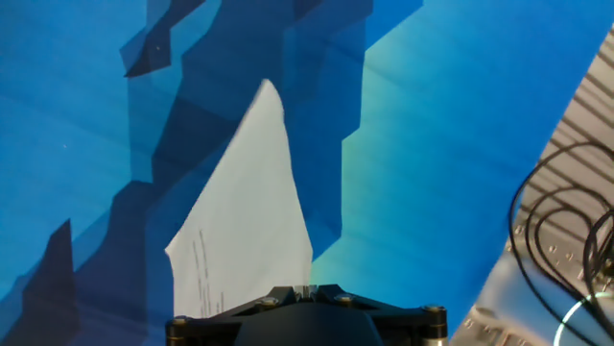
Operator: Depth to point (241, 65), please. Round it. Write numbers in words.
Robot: twenty-one inches
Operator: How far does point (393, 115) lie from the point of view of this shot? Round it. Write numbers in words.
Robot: twenty-four inches
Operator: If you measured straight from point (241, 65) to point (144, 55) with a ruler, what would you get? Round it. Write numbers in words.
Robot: four inches
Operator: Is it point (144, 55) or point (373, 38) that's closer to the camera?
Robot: point (144, 55)
